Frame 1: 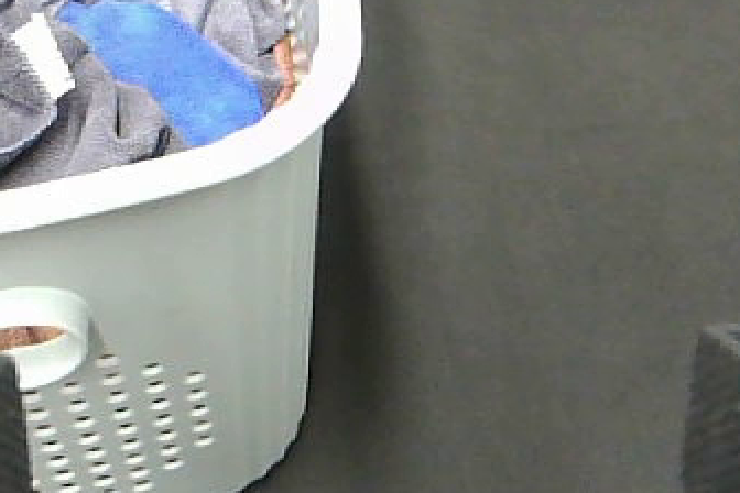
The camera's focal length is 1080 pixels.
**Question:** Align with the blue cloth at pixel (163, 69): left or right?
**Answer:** left

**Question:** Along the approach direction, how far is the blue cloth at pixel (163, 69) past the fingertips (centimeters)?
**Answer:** roughly 30 centimeters

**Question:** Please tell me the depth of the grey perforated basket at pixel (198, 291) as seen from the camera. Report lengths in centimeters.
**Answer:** roughly 26 centimeters

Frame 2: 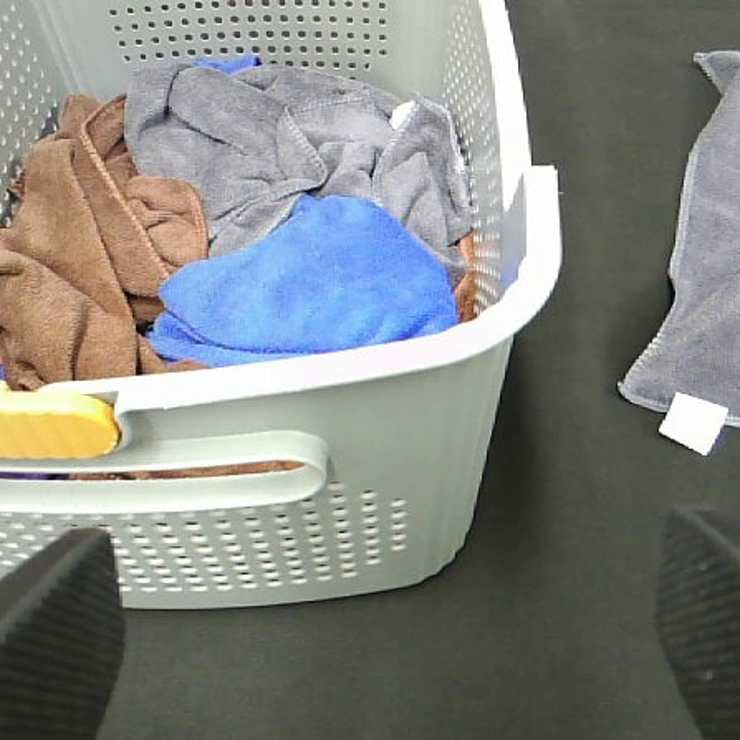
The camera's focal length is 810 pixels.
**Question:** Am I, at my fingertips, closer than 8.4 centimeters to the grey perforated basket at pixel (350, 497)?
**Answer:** no

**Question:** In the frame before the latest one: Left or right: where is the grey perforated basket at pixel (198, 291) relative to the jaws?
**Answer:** left

